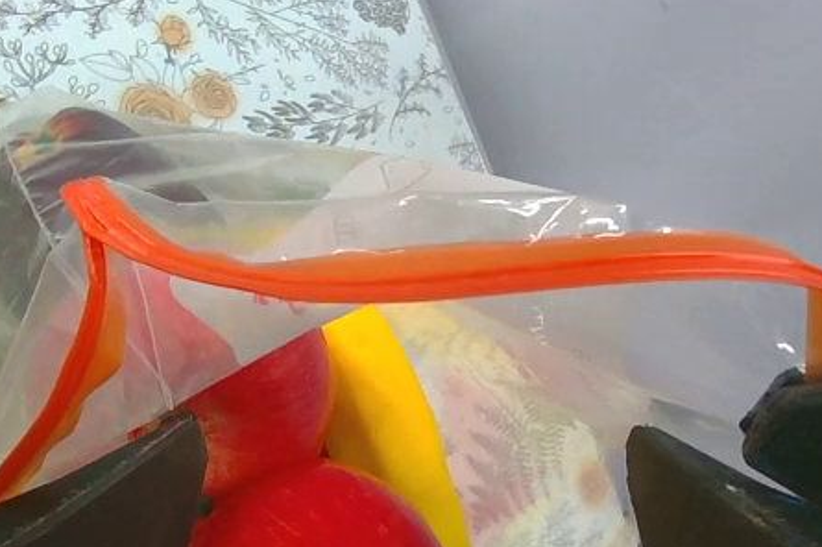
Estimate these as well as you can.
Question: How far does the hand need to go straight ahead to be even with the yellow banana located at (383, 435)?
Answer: That'd be 4.0 centimetres.

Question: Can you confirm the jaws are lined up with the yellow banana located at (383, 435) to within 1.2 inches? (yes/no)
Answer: No.

